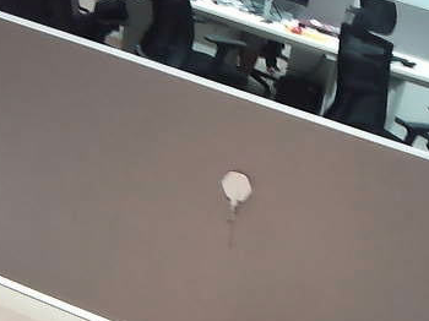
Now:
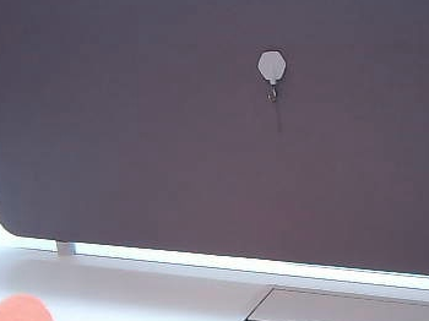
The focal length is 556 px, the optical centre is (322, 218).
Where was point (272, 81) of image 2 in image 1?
[234, 201]
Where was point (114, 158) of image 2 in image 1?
[53, 212]
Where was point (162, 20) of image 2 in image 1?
[132, 103]
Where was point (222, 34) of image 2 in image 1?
[193, 140]
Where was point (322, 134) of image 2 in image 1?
[272, 264]
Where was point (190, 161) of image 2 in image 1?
[132, 242]
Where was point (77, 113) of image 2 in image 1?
[22, 157]
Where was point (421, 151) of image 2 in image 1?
[362, 312]
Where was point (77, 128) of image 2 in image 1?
[20, 171]
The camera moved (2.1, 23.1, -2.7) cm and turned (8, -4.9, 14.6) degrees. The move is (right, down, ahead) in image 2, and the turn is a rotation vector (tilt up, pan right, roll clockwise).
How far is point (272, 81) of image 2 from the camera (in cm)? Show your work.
Match in image 1: (234, 201)
Lens distortion: small
With the camera's turn undone = (234, 201) rotated by (-8, 4.9, -14.6) degrees = (290, 295)
Disparity in y = 295 - 81 = 214 px
Pixels from centre = 295 - 218 = 77 px
Depth = (focal length * move down - pixels from centre * move ahead) / disparity = (556 * 23.1 - 77 * (-2.7)) / 214 = (12843.6 - (-207.9)) / 214 = 13051.5 / 214 = 61.0 cm
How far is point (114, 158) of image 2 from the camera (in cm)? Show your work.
Match in image 1: (53, 212)
Lens distortion: small
With the camera's turn undone = (53, 212) rotated by (-8, 4.9, -14.6) degrees = (122, 349)
Disparity in y = 349 - 158 = 191 px
Pixels from centre = 349 - 218 = 131 px
Depth = (focal length * move down - pixels from centre * move ahead) / disparity = (556 * 23.1 - 131 * (-2.7)) / 191 = (12843.6 - (-353.7)) / 191 = 13197.3 / 191 = 69.1 cm
